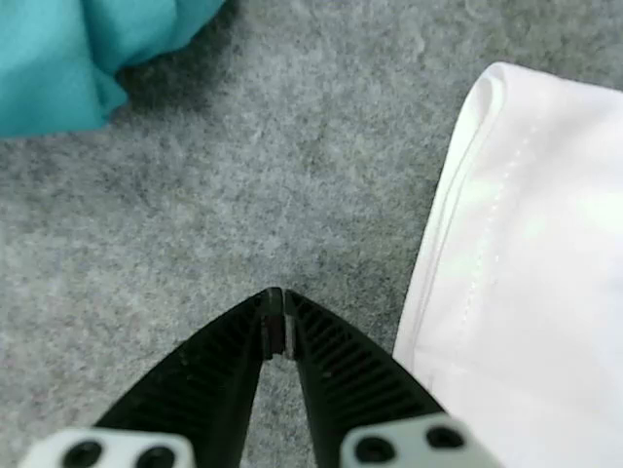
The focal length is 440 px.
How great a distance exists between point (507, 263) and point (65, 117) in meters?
0.124

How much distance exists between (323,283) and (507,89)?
7.7cm

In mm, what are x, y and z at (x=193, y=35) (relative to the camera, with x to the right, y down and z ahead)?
(-30, -53, 124)

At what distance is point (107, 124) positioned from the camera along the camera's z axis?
0.412ft

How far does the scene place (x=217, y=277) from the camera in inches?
5.24

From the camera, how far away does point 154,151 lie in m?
0.127

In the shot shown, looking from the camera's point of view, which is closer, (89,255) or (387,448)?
(387,448)

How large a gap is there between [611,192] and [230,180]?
114mm

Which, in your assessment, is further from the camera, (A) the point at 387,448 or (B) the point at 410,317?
(B) the point at 410,317

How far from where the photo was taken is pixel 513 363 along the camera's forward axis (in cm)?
13.8

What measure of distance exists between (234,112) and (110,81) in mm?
38

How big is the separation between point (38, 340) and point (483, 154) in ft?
0.469

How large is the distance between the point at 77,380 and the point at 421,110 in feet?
0.429

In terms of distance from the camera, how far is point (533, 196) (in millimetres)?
132

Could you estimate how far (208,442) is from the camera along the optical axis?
0.253ft

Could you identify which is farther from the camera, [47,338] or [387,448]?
[47,338]

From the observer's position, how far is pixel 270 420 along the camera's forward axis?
0.456 feet

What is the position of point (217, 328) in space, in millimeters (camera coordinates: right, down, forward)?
(-20, 25, 109)

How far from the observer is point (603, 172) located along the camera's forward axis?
0.433 feet

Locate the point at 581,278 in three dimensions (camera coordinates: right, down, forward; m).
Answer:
(0.085, 0.015, 0.135)

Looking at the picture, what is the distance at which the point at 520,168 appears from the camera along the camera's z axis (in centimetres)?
13.1
